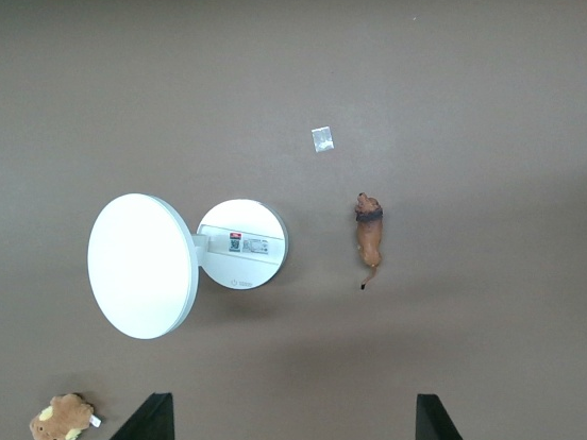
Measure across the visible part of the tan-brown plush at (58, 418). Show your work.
Physical span ≈ 6.0 cm
Edge pixels: (48, 407), (77, 437)
Span in pixels = sqrt((77 - 48)^2 + (437 - 407)^2) = 42 px
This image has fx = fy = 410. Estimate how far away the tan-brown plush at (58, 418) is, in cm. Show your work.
Distance = focal length * physical span / span in pixels = 410 * 6.0 / 42 = 58.6 cm
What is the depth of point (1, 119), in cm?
57.2
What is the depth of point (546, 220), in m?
0.554
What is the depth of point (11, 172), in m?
0.580
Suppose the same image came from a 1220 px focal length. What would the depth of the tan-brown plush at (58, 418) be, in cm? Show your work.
Distance = focal length * physical span / span in pixels = 1220 * 6.0 / 42 = 174.3 cm
